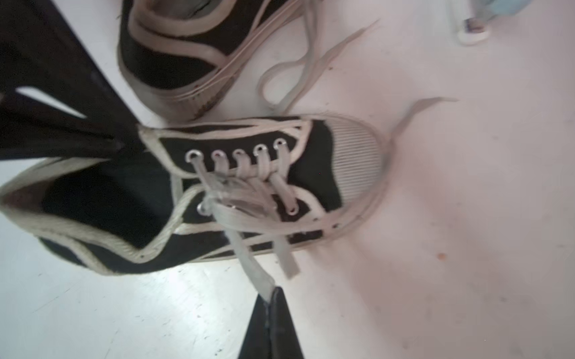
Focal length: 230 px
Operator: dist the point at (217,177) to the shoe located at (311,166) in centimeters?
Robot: Roughly 7 cm
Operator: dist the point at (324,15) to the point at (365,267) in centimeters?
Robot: Roughly 23 cm
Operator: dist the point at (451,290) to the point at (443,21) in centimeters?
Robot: Roughly 25 cm
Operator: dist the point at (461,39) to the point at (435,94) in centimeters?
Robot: Roughly 7 cm
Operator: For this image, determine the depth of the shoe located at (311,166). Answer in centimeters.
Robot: Roughly 18 cm
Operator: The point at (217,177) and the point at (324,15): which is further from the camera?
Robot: The point at (324,15)
